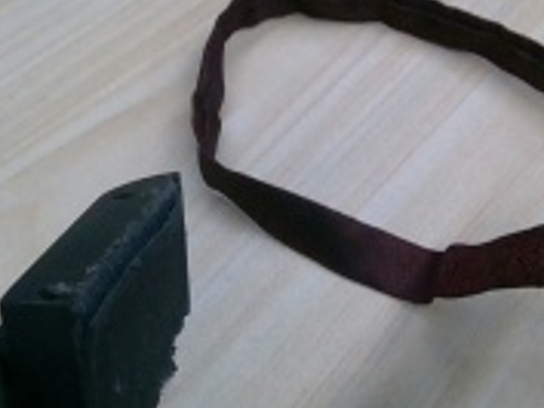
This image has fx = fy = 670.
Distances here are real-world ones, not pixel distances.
**Question:** How far does pixel (x=514, y=237) sit from pixel (x=47, y=35)?
**Answer:** 15.0 cm.

**Question:** Need depth of pixel (x=155, y=320) from the camera.
**Answer:** 8.8 cm.

**Question:** Of the two, pixel (x=324, y=274) and pixel (x=47, y=35), which one is farther back?
**Answer:** Pixel (x=47, y=35).

**Question:** How far is pixel (x=434, y=283) from me, looking through this camera?
**Answer:** 16.3 cm.

**Question:** Say the depth of pixel (x=514, y=237).
**Answer:** 16.5 cm.

